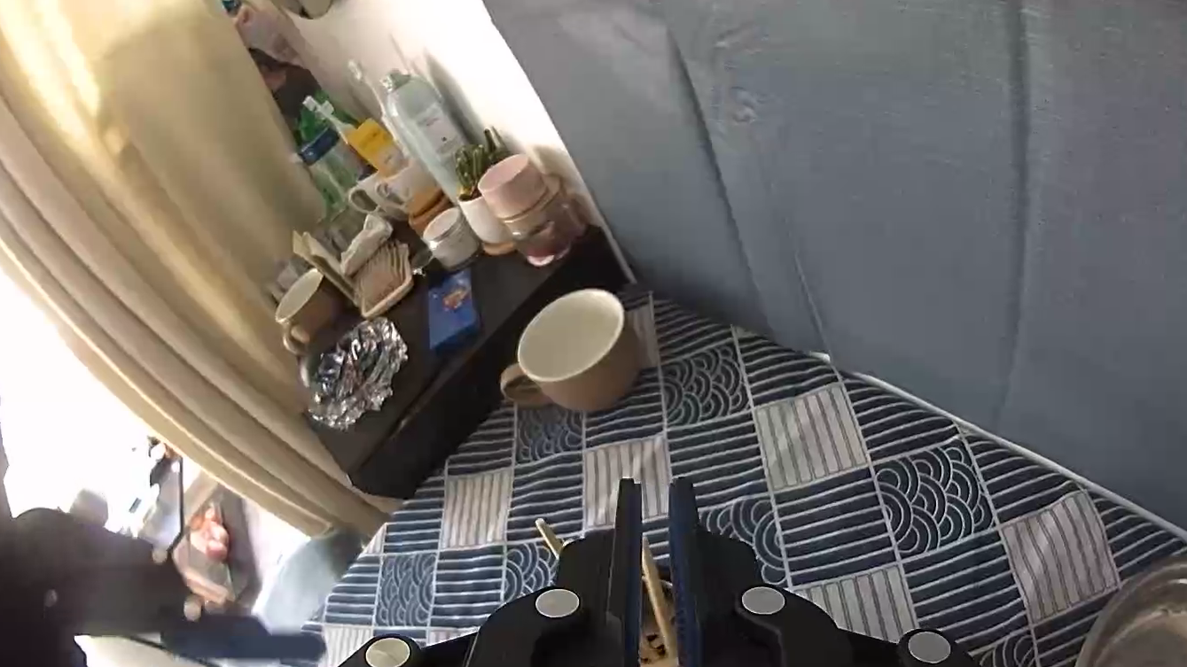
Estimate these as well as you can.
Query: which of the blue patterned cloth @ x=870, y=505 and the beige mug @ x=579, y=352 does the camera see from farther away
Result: The beige mug, it's more distant.
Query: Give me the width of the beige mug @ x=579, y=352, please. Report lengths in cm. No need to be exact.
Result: About 11 cm.
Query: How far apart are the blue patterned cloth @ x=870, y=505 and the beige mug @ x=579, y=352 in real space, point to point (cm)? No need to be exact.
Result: I get 27 cm.
